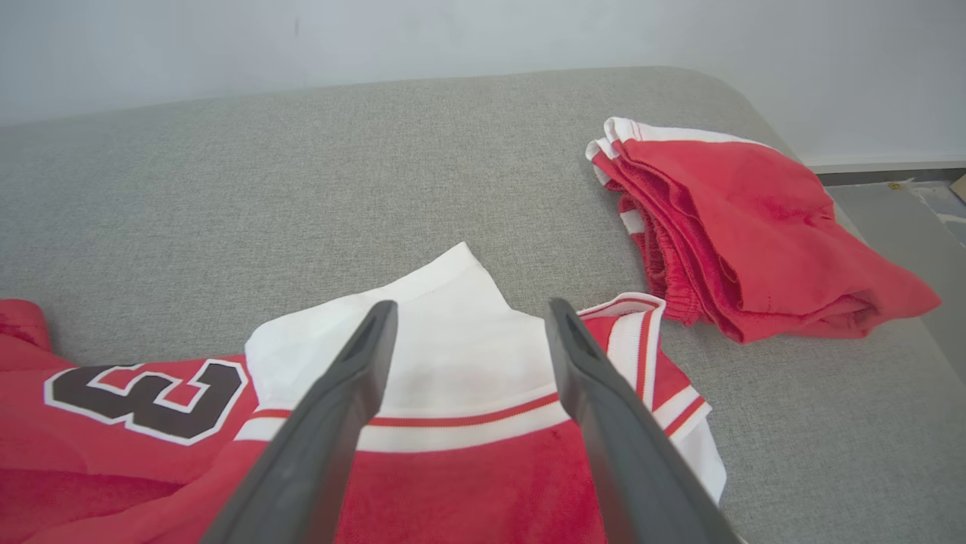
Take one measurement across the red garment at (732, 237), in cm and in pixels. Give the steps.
True size ≈ 18.1 cm
Endpoints: (610, 119), (834, 337)
Size in the image = √((834 − 610)² + (337 − 119)²) = 313 px
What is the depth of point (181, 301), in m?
0.20
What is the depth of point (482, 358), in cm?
17.7
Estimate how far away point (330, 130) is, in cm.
29.1
